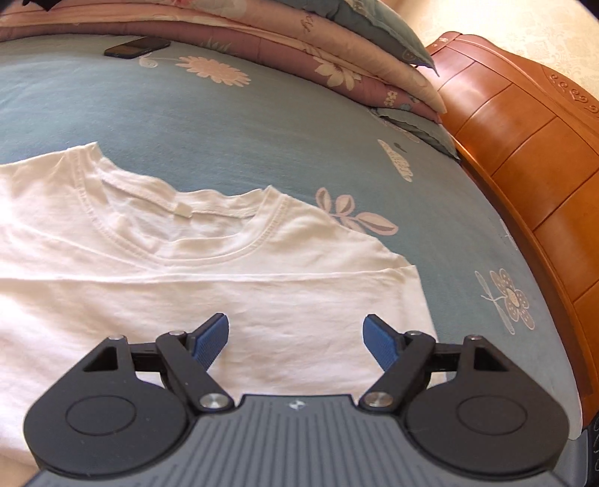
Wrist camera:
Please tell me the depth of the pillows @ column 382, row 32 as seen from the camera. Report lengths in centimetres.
~58.2 cm
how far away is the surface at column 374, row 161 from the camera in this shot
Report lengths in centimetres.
~44.6 cm
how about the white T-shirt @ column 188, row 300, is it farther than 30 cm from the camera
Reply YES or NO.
NO
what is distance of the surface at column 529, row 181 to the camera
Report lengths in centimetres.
~65.0 cm
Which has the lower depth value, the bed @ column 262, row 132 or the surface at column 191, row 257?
the surface at column 191, row 257
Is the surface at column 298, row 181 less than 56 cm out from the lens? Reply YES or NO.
YES
